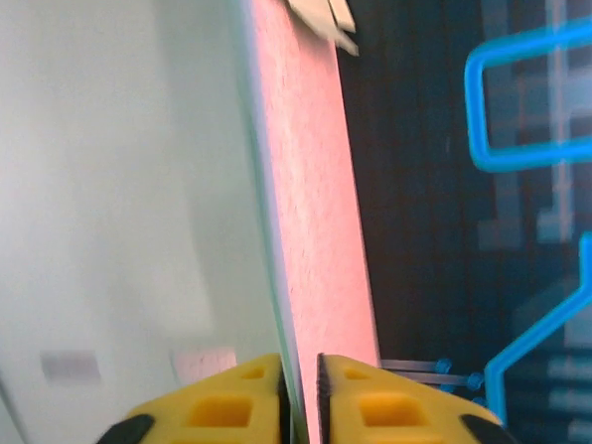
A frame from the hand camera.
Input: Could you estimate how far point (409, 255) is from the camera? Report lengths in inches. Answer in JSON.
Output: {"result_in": 19.8}
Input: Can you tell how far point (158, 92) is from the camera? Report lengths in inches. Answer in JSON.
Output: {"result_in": 8.0}
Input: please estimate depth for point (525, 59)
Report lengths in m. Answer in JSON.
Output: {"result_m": 0.409}
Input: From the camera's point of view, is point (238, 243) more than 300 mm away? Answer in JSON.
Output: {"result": false}
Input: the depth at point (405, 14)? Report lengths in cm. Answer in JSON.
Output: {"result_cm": 44.3}
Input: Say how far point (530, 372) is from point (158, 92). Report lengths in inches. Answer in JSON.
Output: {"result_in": 20.6}
